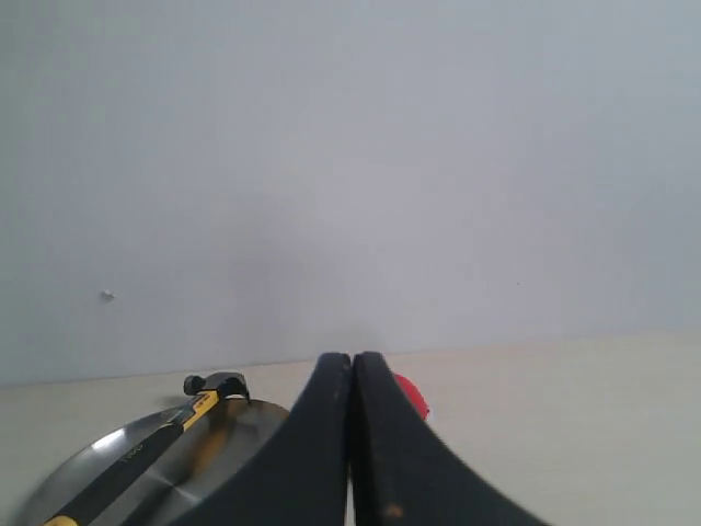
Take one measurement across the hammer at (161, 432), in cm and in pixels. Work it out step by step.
Real size ≈ 23.2 cm
Endpoints: (62, 507), (240, 374)
Size in pixels = √((240 − 62)² + (507 − 374)²) = 222 px
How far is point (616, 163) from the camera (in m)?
0.617
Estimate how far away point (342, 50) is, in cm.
61.8
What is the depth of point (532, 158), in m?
0.626
